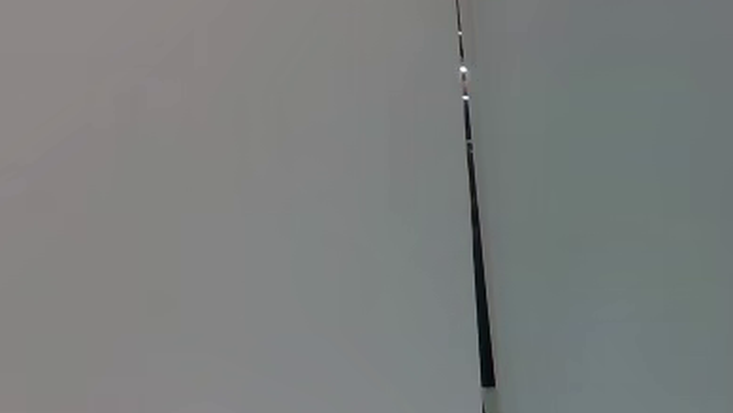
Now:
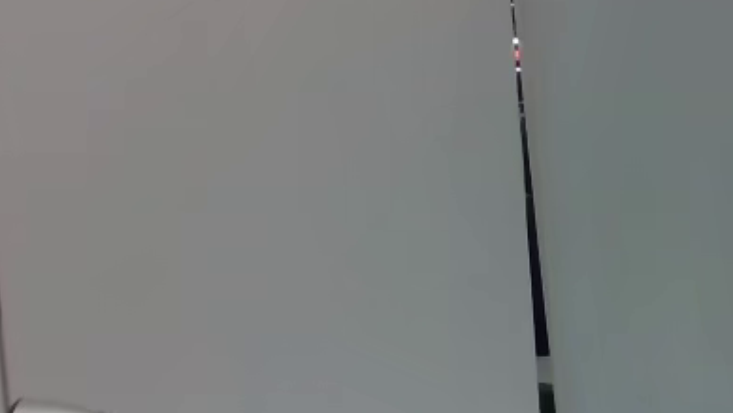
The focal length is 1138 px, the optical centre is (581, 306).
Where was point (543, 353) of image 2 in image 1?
[489, 384]
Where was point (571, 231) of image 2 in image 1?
[518, 262]
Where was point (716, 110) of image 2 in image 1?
[663, 144]
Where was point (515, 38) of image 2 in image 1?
[462, 65]
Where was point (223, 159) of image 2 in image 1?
[159, 185]
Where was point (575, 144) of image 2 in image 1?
[522, 175]
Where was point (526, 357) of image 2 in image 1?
[469, 387]
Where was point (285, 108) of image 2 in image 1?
[225, 134]
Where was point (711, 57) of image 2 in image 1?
[658, 91]
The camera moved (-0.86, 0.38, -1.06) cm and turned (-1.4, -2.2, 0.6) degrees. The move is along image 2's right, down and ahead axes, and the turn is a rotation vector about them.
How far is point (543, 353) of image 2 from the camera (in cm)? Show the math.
Same point in image 1: (489, 384)
Lens distortion: small
Without the rotation = (489, 384) rotated by (1.4, 2.2, -0.6) degrees = (534, 357)
Disparity in x = 534 − 543 = -9 px, too small to triangulate
Depth by eye ≈ 100.4 cm
